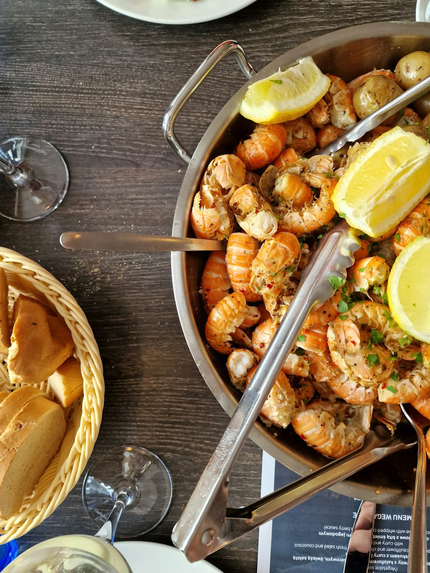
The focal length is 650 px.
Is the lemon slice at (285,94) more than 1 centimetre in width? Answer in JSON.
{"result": true}

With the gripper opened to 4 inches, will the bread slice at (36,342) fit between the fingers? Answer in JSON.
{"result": true}

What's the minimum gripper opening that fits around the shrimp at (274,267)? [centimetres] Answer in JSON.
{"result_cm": 2.6}

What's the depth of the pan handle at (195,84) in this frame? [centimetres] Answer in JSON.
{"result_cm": 43.7}

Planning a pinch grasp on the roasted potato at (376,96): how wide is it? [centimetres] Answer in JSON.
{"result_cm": 3.5}

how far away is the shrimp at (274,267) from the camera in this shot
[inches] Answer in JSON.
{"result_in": 16.6}

